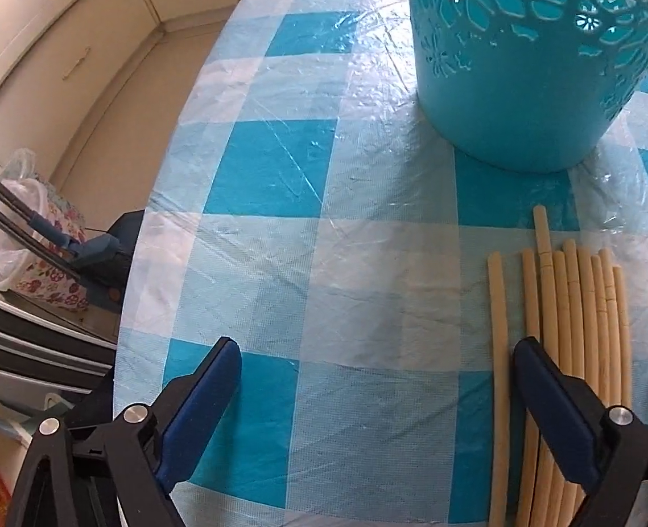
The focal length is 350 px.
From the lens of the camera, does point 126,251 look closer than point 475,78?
No

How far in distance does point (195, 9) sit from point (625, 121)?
1316 millimetres

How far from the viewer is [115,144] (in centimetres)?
85.8

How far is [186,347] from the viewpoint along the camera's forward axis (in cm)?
13.0

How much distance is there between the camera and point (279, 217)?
144 millimetres

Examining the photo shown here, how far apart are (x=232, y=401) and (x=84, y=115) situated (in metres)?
1.155

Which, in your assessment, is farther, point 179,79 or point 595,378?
point 179,79

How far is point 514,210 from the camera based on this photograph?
12.7cm

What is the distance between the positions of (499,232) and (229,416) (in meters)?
0.125

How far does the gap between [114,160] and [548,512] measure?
1077 millimetres

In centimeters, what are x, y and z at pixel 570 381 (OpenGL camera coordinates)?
(6.6, -3.4, -7.4)

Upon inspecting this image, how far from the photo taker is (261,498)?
0.103 m

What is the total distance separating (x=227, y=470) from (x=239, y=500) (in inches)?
0.49

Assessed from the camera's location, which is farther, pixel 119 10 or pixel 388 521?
pixel 119 10

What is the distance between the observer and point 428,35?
0.104 meters

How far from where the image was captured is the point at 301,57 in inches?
7.18

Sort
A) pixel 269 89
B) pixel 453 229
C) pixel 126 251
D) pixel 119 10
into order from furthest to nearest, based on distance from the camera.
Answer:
pixel 119 10
pixel 126 251
pixel 269 89
pixel 453 229

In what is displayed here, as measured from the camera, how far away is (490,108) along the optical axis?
107 mm

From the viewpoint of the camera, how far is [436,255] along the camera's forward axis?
126 millimetres

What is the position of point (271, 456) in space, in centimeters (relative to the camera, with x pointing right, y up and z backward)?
(-2.1, -6.8, -10.9)

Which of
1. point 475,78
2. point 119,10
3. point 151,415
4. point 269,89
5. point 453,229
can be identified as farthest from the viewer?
point 119,10

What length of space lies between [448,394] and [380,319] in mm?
36

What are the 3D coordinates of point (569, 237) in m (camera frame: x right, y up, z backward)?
(0.100, 0.009, -0.117)
